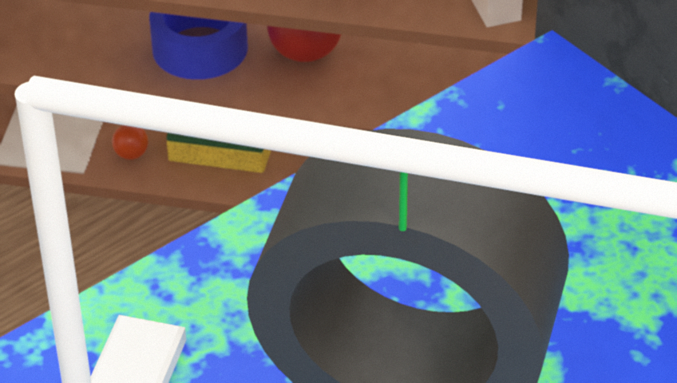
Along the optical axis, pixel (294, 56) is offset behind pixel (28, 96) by 149.6 cm.
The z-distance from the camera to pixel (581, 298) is 87.5 cm.
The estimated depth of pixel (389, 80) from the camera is 215.8 cm.
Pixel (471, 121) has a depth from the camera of 96.0 cm.
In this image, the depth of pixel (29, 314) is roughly 212.4 cm.
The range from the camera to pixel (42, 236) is 70.2 cm.
